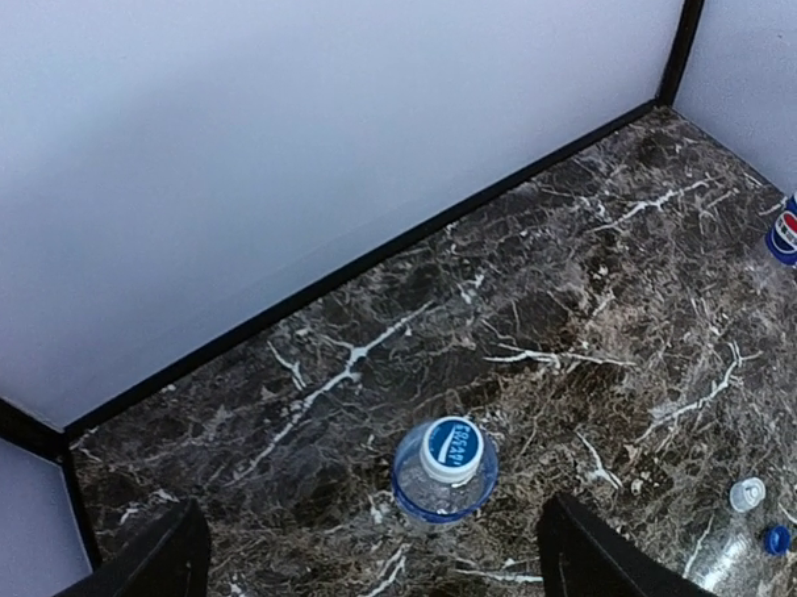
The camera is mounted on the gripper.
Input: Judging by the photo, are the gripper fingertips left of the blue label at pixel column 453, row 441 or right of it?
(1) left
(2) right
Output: 1
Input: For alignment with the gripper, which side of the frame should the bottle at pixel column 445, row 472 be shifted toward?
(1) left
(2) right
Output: 1
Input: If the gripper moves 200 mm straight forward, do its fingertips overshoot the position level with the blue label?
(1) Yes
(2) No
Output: 1
